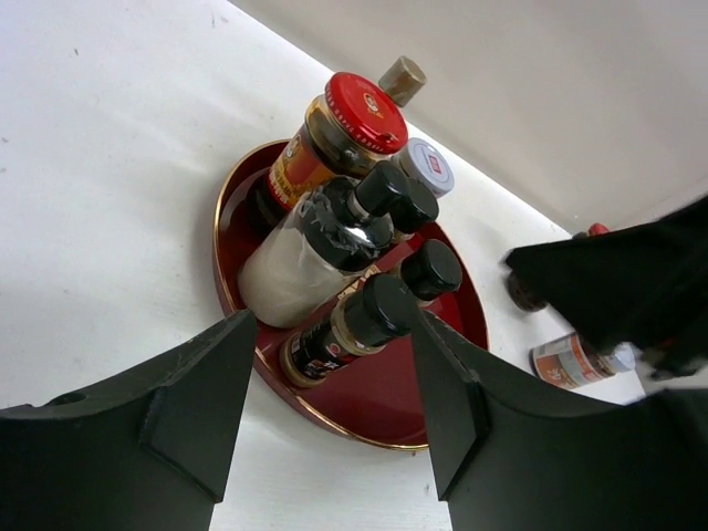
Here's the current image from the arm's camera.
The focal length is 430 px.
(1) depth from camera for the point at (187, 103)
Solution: ~38.4 centimeters
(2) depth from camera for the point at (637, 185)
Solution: ~82.0 centimeters
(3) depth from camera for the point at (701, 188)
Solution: ~80.3 centimeters
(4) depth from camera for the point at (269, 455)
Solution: ~27.3 centimeters
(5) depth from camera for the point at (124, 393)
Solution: ~7.9 centimeters
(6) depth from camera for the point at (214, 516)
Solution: ~10.8 centimeters
